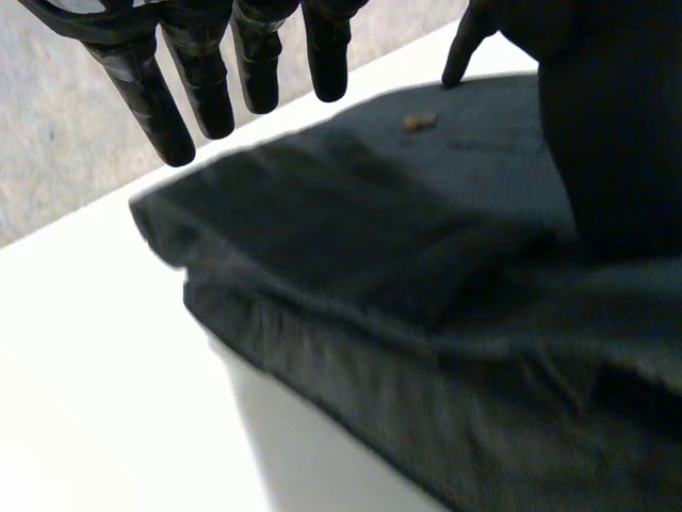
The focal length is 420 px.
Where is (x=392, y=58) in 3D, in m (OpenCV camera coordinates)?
(0.082, -0.325, 0.673)

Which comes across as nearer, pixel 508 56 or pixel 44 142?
pixel 508 56

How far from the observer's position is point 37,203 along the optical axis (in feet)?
1.88

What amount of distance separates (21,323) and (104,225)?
174 millimetres

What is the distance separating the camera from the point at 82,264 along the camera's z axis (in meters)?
0.38

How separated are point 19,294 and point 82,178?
0.27 meters

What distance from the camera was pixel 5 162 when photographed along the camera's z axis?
542mm

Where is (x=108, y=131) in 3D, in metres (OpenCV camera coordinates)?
(-0.327, -0.179, 0.580)

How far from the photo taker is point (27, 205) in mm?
568

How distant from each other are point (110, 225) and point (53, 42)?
26.8 centimetres

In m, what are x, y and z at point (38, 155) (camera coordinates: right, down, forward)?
(-0.406, -0.140, 0.555)

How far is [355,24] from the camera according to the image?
26.74 inches

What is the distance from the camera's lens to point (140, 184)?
1.909 ft

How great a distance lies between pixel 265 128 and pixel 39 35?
29.1 cm

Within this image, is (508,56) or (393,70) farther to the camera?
(393,70)

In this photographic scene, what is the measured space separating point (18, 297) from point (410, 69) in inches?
19.79

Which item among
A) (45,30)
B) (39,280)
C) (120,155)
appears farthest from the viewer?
(120,155)

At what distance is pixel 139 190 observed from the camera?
55.4 cm

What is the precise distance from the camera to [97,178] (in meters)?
0.59

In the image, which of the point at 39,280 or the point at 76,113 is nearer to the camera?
the point at 39,280

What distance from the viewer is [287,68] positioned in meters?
0.66

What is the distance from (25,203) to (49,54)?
197mm

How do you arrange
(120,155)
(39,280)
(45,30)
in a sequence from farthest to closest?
(120,155) → (45,30) → (39,280)
